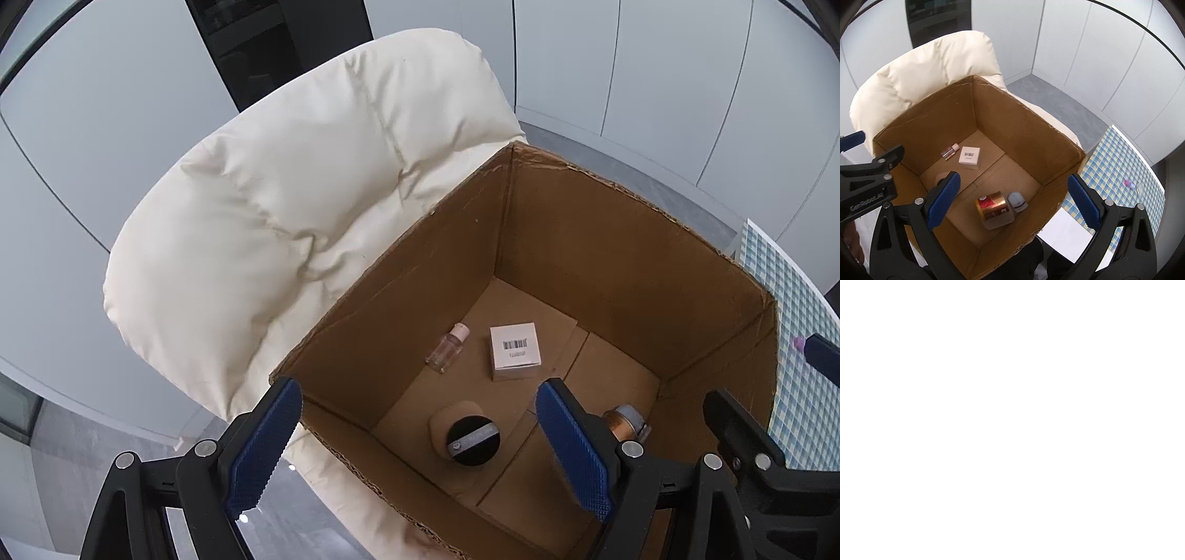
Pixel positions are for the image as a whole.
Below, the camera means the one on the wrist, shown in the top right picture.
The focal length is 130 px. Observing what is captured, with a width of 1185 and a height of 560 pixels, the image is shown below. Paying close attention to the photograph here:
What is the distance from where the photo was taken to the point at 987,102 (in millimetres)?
316

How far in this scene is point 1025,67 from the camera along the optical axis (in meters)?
1.285

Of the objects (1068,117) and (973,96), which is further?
(1068,117)

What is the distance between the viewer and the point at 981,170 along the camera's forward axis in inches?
15.06

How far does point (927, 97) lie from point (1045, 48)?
4.215 feet

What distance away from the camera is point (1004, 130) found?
341 mm

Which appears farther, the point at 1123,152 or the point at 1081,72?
the point at 1081,72

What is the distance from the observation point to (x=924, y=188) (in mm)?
319

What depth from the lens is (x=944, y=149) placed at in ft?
1.237

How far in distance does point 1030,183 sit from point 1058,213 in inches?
4.91

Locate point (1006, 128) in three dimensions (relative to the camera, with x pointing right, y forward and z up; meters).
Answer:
(-0.018, 0.329, 0.027)

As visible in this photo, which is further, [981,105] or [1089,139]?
[1089,139]

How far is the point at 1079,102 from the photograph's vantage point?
4.049 ft

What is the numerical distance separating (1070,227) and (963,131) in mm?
430

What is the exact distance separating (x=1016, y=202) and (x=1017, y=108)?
242mm

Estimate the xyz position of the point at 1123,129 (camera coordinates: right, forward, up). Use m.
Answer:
(1.100, 1.008, 0.099)

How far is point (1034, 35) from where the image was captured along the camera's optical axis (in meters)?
0.986
